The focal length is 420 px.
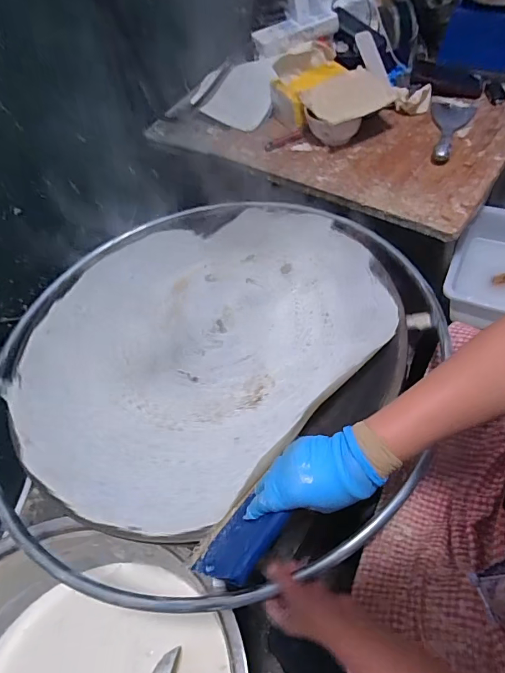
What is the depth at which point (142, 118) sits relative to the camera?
1224 millimetres

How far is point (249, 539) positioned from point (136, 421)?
0.862 feet

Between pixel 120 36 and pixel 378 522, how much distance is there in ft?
3.884

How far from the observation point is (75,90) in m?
1.123

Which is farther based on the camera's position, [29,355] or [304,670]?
[29,355]

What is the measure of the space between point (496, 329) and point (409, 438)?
0.418ft

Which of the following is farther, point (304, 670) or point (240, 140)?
point (240, 140)

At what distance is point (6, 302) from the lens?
105.0cm

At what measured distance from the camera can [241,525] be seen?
1.430ft

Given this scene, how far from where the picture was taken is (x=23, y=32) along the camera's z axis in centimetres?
100.0

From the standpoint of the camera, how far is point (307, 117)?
3.021 feet

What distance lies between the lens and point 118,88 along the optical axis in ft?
3.888

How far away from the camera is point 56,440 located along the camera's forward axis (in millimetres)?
613

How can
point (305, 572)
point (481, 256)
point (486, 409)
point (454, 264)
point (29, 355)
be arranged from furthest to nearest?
point (481, 256) → point (454, 264) → point (29, 355) → point (305, 572) → point (486, 409)

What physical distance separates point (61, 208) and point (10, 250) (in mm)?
149

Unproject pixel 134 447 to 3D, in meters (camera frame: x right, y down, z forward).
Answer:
(-0.143, 0.155, 0.577)

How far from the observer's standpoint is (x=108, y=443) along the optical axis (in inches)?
23.31

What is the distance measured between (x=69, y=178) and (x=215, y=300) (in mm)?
599

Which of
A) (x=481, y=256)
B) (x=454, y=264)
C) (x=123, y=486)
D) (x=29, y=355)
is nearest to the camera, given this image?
(x=123, y=486)

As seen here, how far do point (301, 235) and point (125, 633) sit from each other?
0.730 m

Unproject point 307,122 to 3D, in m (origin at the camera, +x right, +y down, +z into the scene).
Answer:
(0.133, -0.416, 0.929)

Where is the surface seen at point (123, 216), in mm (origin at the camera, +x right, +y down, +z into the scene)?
(-296, -277, 1216)
